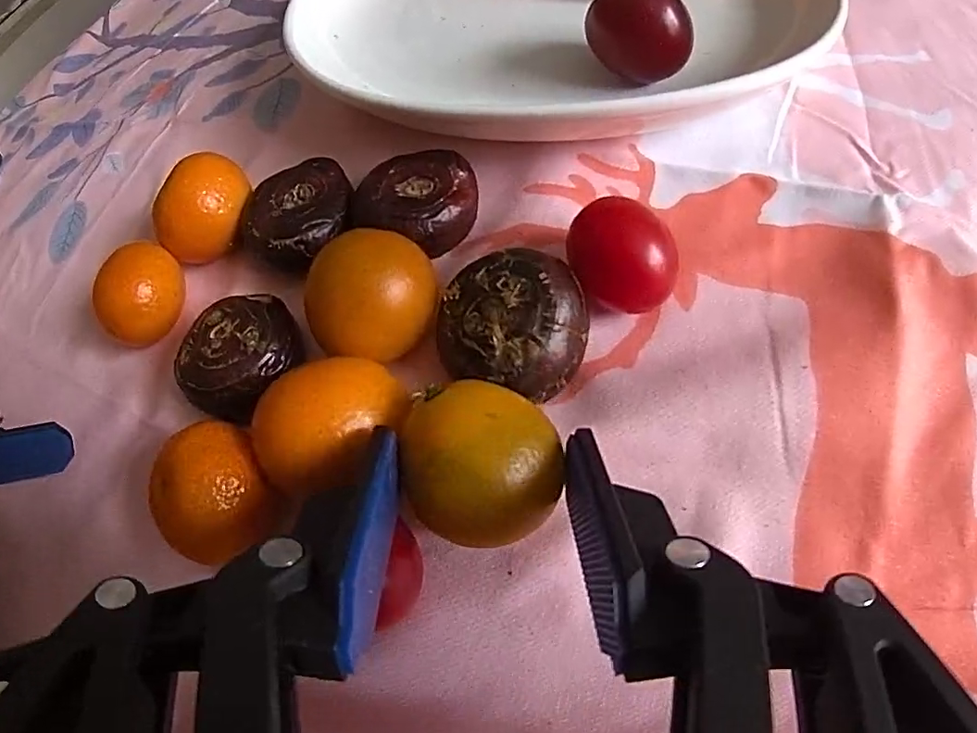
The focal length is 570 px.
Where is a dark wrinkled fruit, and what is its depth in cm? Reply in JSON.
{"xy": [512, 314], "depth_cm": 13.6}
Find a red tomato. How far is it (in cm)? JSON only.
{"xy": [620, 247], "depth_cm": 14.0}
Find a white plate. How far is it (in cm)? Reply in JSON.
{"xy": [419, 43], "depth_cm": 23.8}
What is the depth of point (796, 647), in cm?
6.3
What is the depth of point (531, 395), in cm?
13.5
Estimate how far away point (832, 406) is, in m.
0.12
